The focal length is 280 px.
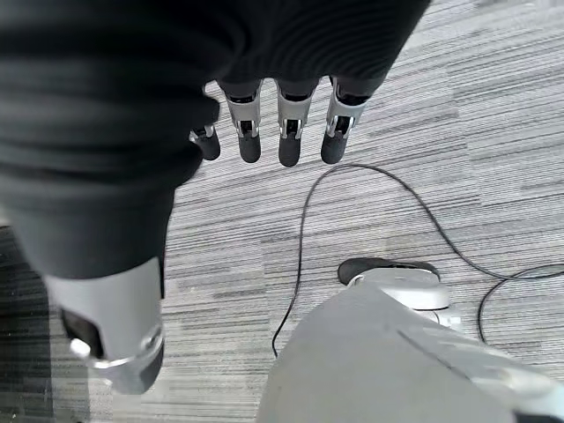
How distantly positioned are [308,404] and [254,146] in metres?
0.148

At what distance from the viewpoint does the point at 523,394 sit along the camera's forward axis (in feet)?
0.422

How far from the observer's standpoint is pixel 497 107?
1.764 feet

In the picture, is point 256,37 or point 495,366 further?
point 495,366

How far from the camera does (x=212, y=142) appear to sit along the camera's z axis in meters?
0.157

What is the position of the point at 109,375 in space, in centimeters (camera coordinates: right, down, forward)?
(-4.4, 4.2, 7.7)

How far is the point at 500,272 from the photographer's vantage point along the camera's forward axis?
521mm

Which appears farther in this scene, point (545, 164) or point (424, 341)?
point (545, 164)

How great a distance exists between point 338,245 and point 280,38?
1.841 feet

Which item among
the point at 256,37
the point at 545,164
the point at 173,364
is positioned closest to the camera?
the point at 256,37

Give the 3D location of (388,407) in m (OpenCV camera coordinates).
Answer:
(0.055, 0.085, 0.128)

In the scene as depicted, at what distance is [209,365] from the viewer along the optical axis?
2.229 feet

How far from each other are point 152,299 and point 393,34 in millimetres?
98

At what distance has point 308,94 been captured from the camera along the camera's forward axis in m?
0.140

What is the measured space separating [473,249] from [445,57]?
39.4 centimetres

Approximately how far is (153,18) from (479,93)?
70.0cm

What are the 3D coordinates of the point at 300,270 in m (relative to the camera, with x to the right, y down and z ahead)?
(0.072, 0.104, 0.626)

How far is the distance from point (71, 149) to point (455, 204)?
2.105 feet

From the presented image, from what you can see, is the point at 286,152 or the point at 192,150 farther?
the point at 286,152

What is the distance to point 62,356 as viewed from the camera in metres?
0.820

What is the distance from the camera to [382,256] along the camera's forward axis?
1.897 ft

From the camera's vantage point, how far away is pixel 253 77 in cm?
9.2

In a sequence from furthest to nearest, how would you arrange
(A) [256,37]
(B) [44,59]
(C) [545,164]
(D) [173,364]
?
(D) [173,364] > (C) [545,164] > (A) [256,37] > (B) [44,59]
